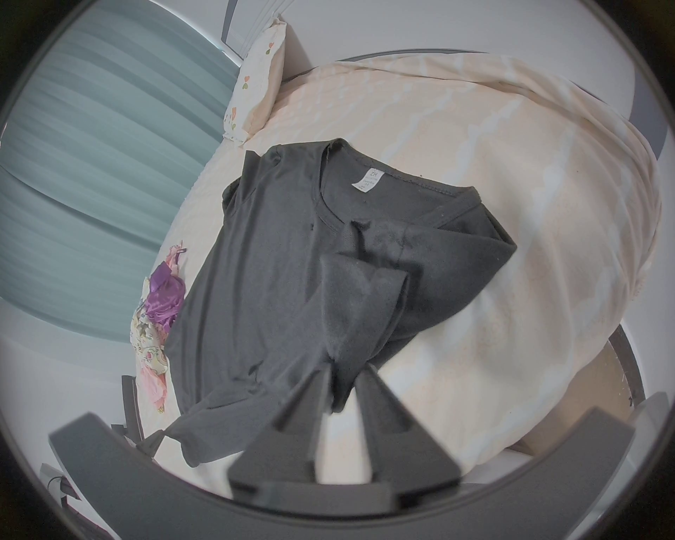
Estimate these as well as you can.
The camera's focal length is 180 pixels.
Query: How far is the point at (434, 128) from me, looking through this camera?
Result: Approx. 0.146 metres.
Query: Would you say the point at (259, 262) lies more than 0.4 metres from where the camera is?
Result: No.
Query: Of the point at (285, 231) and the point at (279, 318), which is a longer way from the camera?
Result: The point at (285, 231).
